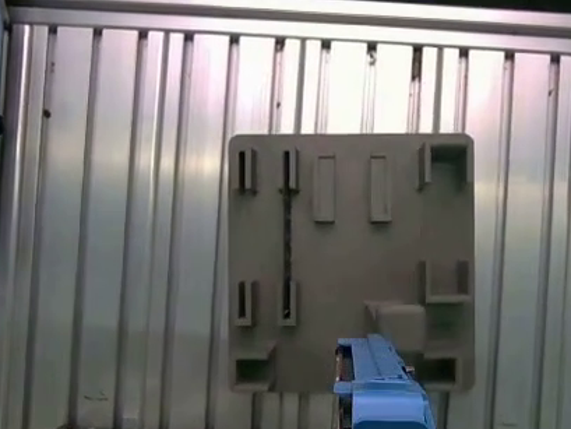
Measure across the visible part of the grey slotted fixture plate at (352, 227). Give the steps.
True span ≈ 20.3 cm
Edge pixels: (230, 264), (473, 262)
Span in pixels = √((473 − 230)² + (264 − 262)²) = 243 px
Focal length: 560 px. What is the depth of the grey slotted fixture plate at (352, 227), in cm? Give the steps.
Distance from the camera = focal length × true span ÷ span in pixels = 560 × 20.3 ÷ 243 = 46.8 cm
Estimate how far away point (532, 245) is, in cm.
47.5
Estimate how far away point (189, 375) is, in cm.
47.3
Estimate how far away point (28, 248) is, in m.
0.48
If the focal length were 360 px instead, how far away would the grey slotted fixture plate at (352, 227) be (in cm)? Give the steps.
Distance from the camera = focal length × true span ÷ span in pixels = 360 × 20.3 ÷ 243 = 30.1 cm
